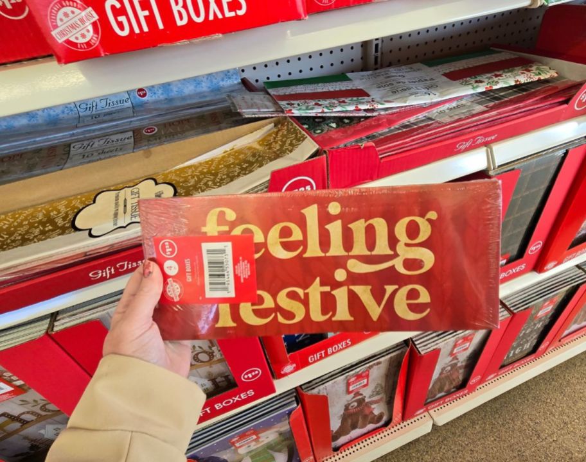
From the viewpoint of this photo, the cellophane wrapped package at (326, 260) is 44.9 cm away.
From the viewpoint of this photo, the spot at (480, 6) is 48.7 cm away.
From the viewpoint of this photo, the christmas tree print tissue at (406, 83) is 64.4 cm away.
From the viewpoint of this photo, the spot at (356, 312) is 46.3 cm away.
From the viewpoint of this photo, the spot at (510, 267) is 77.5 cm away.
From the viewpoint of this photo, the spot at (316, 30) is 44.9 cm away.
